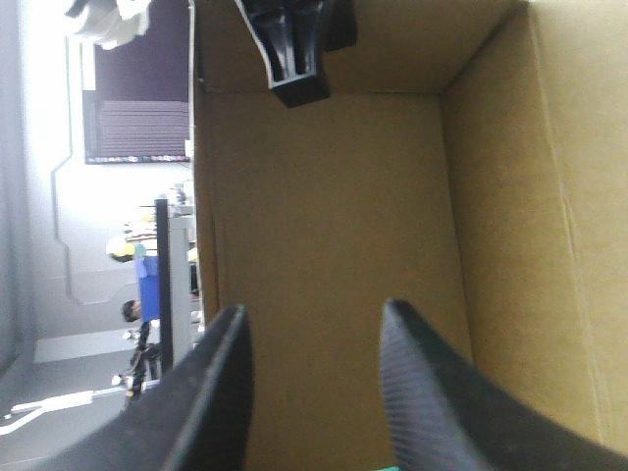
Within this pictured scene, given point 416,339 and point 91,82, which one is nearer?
point 416,339

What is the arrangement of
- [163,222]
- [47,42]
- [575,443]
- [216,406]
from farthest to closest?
[47,42]
[163,222]
[216,406]
[575,443]

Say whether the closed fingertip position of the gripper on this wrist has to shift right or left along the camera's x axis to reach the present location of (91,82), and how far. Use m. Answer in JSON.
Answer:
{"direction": "left", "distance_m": 2.366}

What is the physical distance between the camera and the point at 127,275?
5.768 meters

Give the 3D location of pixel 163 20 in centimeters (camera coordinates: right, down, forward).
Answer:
(-144.5, -189.0, 482.6)

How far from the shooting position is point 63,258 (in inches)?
215.59

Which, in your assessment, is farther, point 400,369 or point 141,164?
point 141,164

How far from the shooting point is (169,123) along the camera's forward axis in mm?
5742

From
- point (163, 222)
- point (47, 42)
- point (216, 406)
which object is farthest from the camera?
point (47, 42)

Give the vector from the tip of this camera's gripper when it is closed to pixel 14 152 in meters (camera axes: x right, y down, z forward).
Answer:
(-3.121, -0.654, 5.056)

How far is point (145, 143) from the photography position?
568.9 centimetres

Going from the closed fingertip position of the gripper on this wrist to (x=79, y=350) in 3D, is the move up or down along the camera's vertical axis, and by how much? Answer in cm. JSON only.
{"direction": "down", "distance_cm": 152.4}

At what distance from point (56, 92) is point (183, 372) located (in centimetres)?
589.6

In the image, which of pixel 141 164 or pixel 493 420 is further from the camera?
pixel 141 164

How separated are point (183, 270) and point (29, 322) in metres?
4.280

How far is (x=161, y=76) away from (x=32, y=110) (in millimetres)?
1367

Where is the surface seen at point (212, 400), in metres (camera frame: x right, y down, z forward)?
(-0.016, 0.031, 0.080)

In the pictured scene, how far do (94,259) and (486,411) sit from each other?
606.0 centimetres

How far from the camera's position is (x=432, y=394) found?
0.255 feet

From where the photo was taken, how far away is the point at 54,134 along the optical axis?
17.237ft

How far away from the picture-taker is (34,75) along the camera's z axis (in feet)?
16.673

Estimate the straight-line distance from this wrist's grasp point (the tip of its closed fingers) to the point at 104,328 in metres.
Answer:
6.146

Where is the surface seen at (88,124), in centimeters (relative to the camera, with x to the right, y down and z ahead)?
(-245.3, -97.0, 542.8)

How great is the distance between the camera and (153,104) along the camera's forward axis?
18.670ft

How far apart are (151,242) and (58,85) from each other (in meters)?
3.257

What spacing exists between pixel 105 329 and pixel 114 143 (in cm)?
213.9

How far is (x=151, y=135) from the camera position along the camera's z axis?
5691mm
